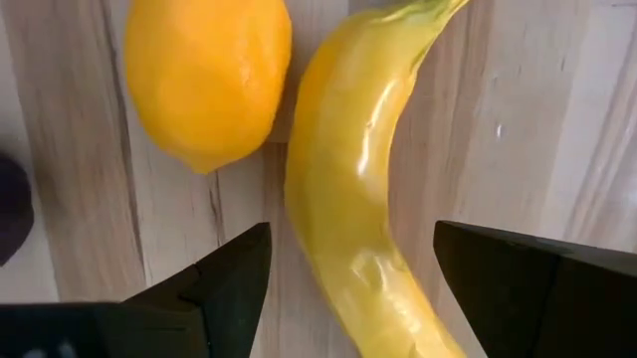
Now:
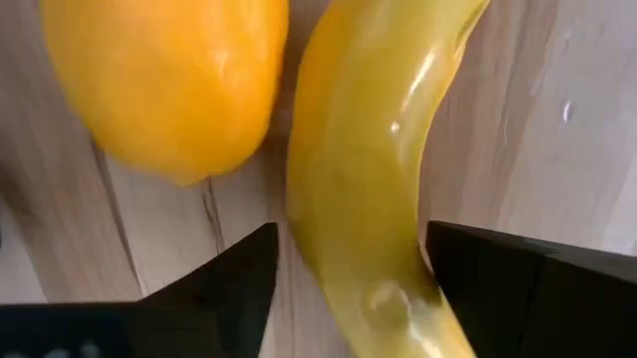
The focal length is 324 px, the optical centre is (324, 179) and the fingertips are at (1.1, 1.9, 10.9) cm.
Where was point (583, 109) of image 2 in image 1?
[512, 128]
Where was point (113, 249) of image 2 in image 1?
[126, 238]
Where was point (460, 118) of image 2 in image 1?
[419, 133]
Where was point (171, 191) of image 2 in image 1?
[184, 183]
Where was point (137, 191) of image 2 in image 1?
[154, 183]
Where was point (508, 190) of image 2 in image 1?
[459, 189]
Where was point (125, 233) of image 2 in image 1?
[139, 223]
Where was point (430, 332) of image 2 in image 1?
[397, 290]
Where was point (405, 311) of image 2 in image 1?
[379, 272]
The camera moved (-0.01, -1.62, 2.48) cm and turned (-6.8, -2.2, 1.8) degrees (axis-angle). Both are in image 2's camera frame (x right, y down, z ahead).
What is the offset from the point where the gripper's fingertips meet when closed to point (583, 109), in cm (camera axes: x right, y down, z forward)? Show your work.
In image 1: (512, 128)
Lens distortion: small
Corrected for the turn = (512, 128) rotated by (6.8, 2.2, -1.8) degrees = (532, 79)
Shift in x = 532 - 583 = -51 px
Pixels from centre = 532 - 324 = 208 px
Depth = (focal length * move right - pixels from centre * move ahead) / shift = (324 * (-0.01) - 208 * 2.48) / (-51) = (-3.24 - 515.84) / (-51) = -519.08 / (-51) = 10.2 cm
Right of the camera = (x - centre x) * depth / focal length = (583 - 324) * 10.2 / 324 = 8.2 cm
Down from the camera = (y - centre y) * depth / focal length = (109 - 179) * 10.2 / 324 = -2.2 cm
Offset = (right, down, depth) - fingertips = (8.2, -2.2, 10.2) - (1.1, 1.9, 10.9) = (7.1, -4.1, -0.7) cm
If I closed now, would that point be between the fingertips? no
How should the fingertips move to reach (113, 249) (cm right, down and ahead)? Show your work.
In image 1: (126, 238)
Lens distortion: small
Corrected for the turn = (126, 238) rotated by (6.8, 2.2, -1.8) degrees = (147, 204)
Shift in y = 204 - 249 = -45 px
Pixels from centre = 204 - 179 = 25 px
Depth = (focal length * move down - pixels from centre * move ahead) / shift = (324 * (-1.62) - 25 * 2.48) / (-45) = (-524.88 - 62) / (-45) = -586.88 / (-45) = 13.0 cm
Right of the camera = (x - centre x) * depth / focal length = (113 - 324) * 13.0 / 324 = -8.5 cm
Down from the camera = (y - centre y) * depth / focal length = (249 - 179) * 13.0 / 324 = 2.8 cm
Offset = (right, down, depth) - fingertips = (-8.5, 2.8, 13.0) - (1.1, 1.9, 10.9) = (-9.6, 0.9, 2.1) cm
If I closed now, would that point be between the fingertips? no
